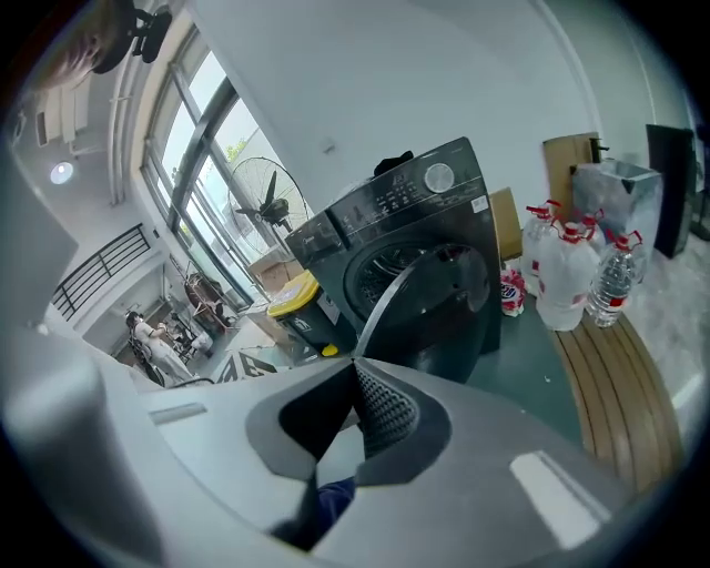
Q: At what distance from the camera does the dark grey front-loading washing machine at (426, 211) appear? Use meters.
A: About 0.372 meters
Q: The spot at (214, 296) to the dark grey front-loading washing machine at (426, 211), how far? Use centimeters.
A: About 426.2 centimeters
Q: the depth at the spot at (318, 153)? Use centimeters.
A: About 102.4 centimeters
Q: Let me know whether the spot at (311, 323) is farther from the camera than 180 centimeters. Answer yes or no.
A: No
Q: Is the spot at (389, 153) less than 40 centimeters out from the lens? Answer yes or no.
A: No
